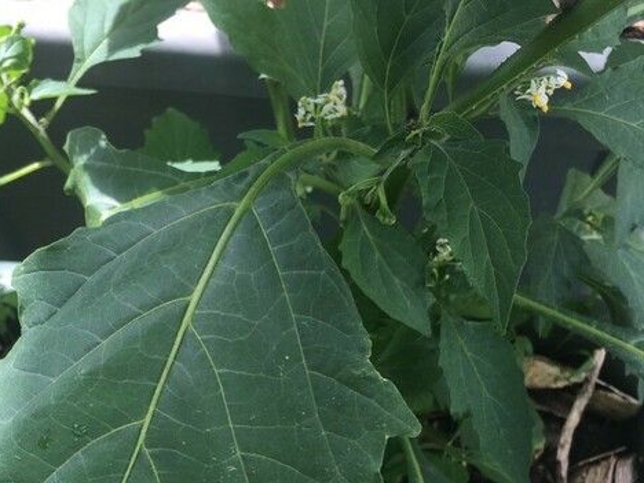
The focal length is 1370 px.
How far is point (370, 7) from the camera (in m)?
0.35
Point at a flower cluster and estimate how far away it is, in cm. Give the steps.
Pixel: (544, 88)
Opposite edges: (519, 99), (569, 76)
Apparent size = sqrt((569 - 519)^2 + (99 - 76)^2) = 55 px
Physical size ≈ 1.5 cm
Depth = focal length * physical size / apparent size = 1370 * 1.5 / 55 = 37.4 cm
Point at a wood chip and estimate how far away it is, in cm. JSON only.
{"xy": [573, 427], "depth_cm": 49.5}
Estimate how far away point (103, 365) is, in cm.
34.4
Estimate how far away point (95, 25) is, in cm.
44.3
